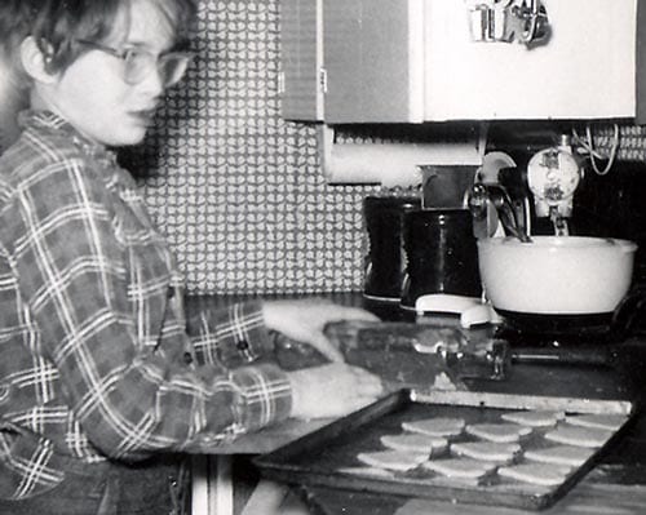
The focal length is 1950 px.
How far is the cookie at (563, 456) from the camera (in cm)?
237.1
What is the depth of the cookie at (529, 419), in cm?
252.9
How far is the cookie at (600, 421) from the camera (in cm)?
250.9
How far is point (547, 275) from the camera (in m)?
2.953
